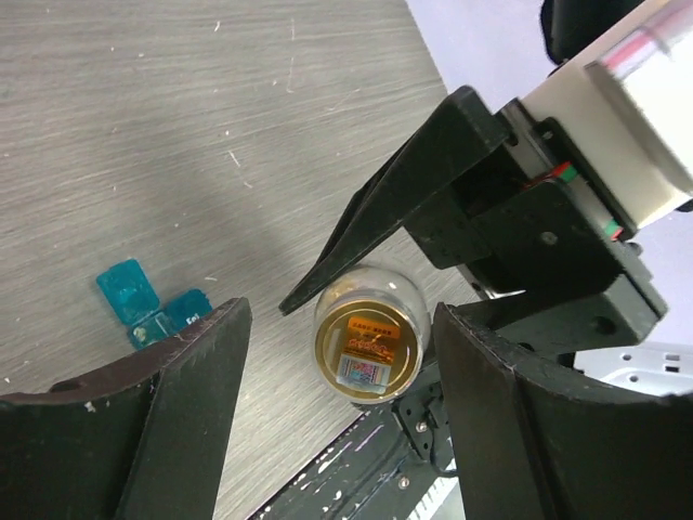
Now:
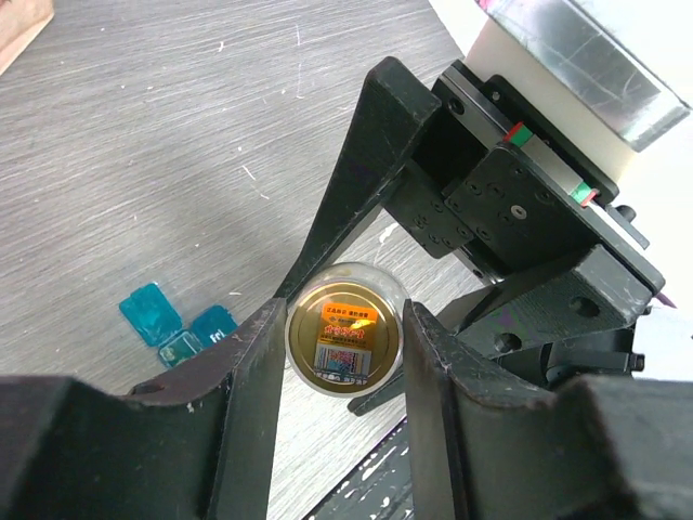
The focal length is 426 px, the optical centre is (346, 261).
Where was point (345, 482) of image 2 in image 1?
[302, 474]
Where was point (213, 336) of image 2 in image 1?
[190, 320]
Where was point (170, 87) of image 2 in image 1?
[162, 58]
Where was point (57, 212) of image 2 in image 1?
[30, 171]
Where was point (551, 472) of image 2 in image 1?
on the gripper
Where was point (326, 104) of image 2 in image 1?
[314, 102]
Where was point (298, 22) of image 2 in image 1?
[294, 16]
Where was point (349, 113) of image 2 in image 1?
[335, 115]
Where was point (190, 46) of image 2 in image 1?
[186, 19]
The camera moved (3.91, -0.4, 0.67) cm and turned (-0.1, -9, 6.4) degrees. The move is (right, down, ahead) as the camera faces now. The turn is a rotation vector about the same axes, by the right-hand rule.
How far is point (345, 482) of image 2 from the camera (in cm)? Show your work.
In image 1: (302, 474)
Lens distortion: small
Without the rotation = (302, 474) rotated by (0.1, 9, -6.4) degrees = (393, 473)
Parallax in x = 393 - 345 = 48 px
Pixels from centre = 393 - 346 = 47 px
Depth = (focal length * move right - pixels from centre * move ahead) / parallax = (426 * 3.91 - 47 * 0.67) / 48 = (1665.66 - 31.49) / 48 = 1634.17 / 48 = 34.0 cm
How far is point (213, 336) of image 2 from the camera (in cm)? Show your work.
In image 1: (190, 320)
Lens distortion: small
Without the rotation = (190, 320) rotated by (0.1, 9, -6.4) degrees = (269, 329)
Parallax in x = 269 - 213 = 56 px
Pixels from centre = 269 - 346 = -77 px
Depth = (focal length * move right - pixels from centre * move ahead) / parallax = (426 * 3.91 - (-77) * 0.67) / 56 = (1665.66 - (-51.59)) / 56 = 1717.25 / 56 = 30.7 cm
